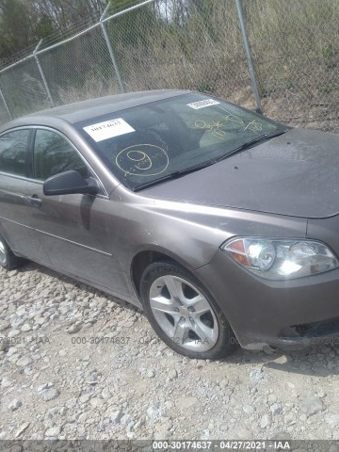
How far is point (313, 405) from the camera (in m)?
2.646
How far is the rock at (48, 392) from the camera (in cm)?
321.9
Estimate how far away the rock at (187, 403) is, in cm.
285.4
